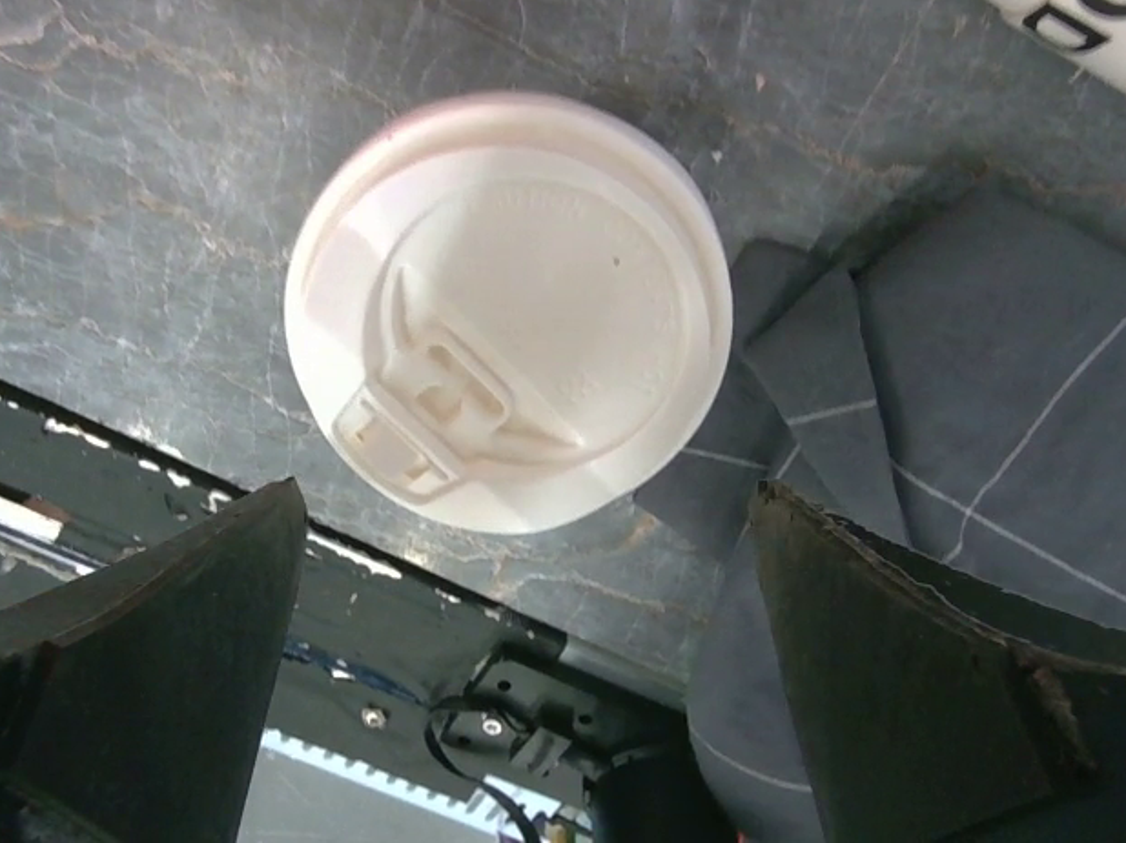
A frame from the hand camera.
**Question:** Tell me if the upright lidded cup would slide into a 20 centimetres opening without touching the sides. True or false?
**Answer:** True

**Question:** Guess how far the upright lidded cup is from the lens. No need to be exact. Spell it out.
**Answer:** Fourteen centimetres

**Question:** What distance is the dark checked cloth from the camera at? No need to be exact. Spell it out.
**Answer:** Twenty-three centimetres

